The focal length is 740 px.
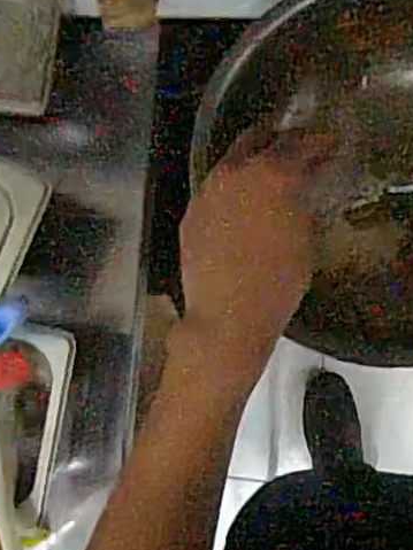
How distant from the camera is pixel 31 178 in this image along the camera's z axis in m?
0.58

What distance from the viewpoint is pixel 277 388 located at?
1392mm

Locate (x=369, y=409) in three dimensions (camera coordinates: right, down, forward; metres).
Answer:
(0.306, 0.254, 1.358)

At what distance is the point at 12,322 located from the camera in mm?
538

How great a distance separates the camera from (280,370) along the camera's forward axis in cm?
139.3

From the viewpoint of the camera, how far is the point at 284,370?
4.574ft

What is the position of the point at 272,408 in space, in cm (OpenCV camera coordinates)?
(12.6, 25.6, 138.9)

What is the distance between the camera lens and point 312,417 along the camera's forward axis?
135.5 cm

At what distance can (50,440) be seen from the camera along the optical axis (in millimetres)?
555

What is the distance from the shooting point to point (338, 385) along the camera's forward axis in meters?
1.34

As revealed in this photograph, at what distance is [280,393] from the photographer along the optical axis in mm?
1394
